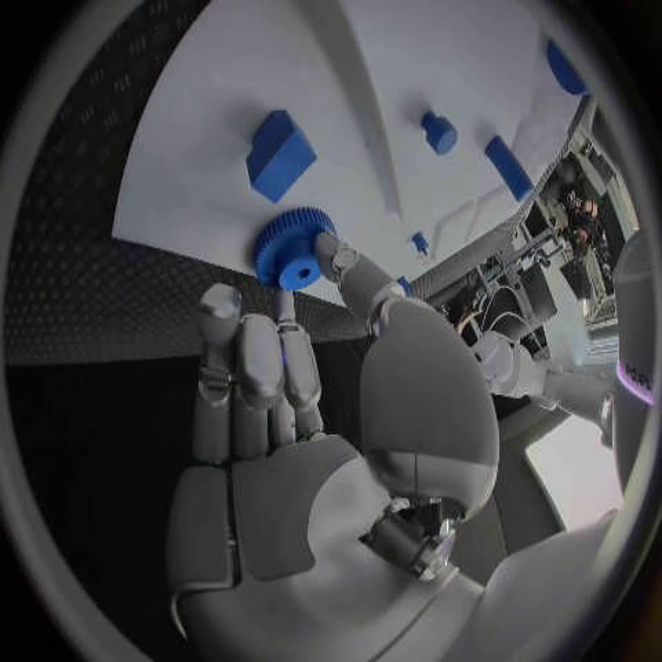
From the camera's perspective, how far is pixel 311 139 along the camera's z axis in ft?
0.22

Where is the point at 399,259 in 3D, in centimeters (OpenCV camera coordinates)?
(9.7, -7.5, 22.8)

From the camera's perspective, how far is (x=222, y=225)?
0.286ft

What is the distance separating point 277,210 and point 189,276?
0.249ft

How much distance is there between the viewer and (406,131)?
0.236 ft

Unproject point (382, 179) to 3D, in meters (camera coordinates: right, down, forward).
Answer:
(0.037, -0.078, 0.103)

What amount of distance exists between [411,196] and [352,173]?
6.3 centimetres

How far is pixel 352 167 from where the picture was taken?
0.09 meters

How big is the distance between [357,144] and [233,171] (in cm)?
6.2

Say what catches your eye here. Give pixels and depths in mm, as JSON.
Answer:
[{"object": "blue block", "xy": [282, 152], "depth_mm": 46}, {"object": "gear", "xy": [294, 247], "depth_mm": 111}]

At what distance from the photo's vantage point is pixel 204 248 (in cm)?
9.4

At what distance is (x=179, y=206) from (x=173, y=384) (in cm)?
21.5

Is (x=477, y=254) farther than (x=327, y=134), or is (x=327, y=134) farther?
(x=477, y=254)

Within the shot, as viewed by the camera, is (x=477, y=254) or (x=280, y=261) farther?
(x=477, y=254)

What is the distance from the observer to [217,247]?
98 mm

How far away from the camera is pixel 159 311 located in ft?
0.39

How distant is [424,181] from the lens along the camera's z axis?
0.363 feet

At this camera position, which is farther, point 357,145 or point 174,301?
point 174,301
